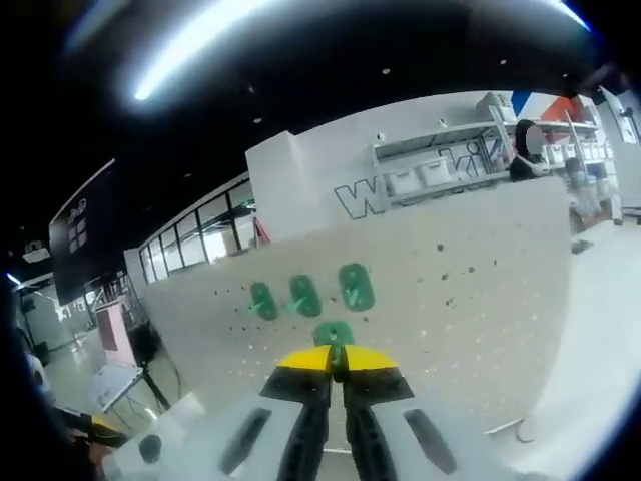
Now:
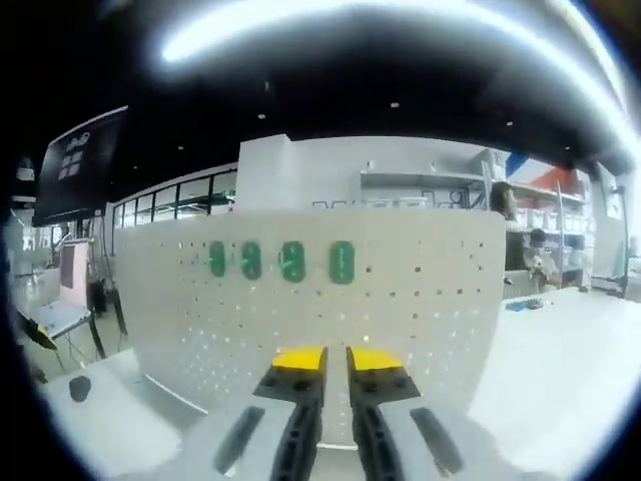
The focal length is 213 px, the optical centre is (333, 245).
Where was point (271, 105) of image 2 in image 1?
[263, 105]
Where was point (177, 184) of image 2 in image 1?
[195, 211]
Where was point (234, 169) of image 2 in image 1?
[247, 179]
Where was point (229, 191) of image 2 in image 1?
[248, 201]
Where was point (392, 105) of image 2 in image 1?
[383, 72]
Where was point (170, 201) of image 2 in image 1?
[193, 228]
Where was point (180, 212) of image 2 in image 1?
[206, 235]
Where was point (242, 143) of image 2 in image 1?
[247, 152]
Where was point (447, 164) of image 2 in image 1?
[455, 117]
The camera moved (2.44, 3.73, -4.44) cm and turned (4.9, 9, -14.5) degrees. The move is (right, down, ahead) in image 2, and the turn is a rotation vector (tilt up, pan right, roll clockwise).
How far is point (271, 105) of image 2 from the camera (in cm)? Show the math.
Match in image 1: (263, 105)
Lens distortion: too large to triangulate
Estimated depth ≈ 203.0 cm
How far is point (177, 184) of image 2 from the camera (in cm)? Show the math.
Match in image 1: (195, 211)
Lens distortion: too large to triangulate
Estimated depth ≈ 365.3 cm
